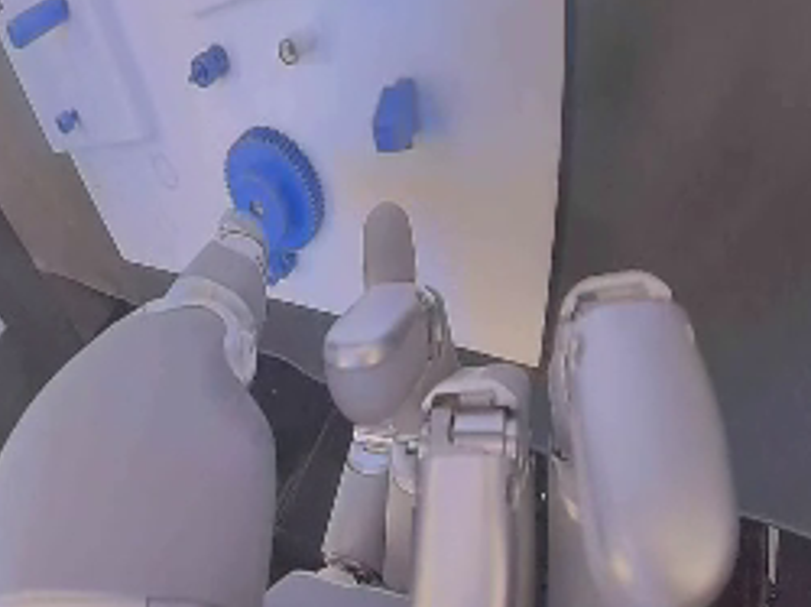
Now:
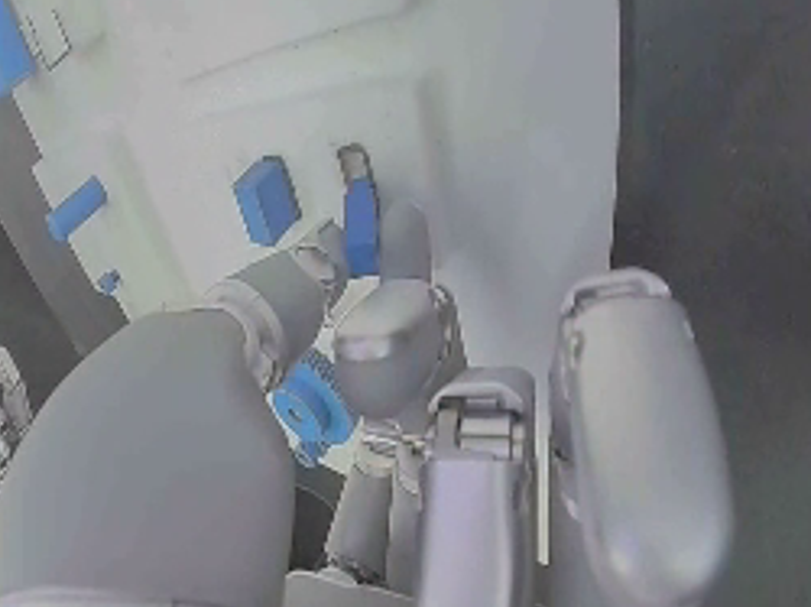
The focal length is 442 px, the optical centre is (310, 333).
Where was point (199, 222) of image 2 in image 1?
[161, 8]
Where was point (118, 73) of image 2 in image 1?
out of view
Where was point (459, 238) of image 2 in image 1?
out of view
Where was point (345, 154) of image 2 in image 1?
out of view
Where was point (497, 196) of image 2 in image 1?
out of view
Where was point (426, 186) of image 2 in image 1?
out of view
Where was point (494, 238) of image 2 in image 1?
out of view
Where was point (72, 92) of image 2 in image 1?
out of view
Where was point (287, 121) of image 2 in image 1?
out of view
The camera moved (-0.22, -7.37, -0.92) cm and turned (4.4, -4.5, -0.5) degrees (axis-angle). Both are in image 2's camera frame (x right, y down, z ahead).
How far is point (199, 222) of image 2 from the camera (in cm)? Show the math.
In image 1: (161, 8)
Lens distortion: too large to triangulate
Depth ≈ 22.3 cm
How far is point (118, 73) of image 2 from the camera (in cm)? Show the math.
In image 1: out of view, so can't triangulate
Depth ≈ 18.8 cm
